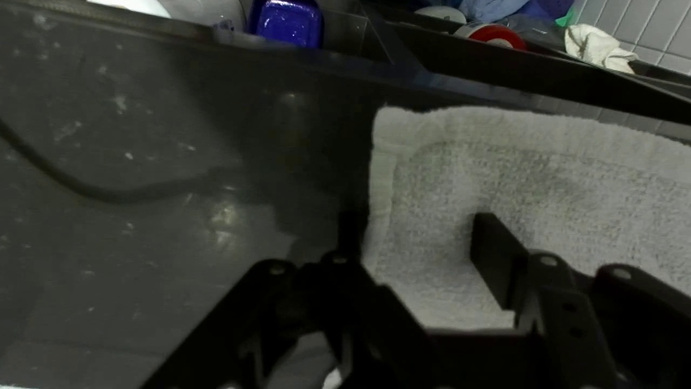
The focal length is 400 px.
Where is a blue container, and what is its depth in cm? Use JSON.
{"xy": [286, 20], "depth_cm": 40.1}
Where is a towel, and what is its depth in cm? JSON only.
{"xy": [591, 44], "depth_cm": 63.6}
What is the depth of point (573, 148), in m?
0.16
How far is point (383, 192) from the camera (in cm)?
16.0
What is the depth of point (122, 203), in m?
0.17
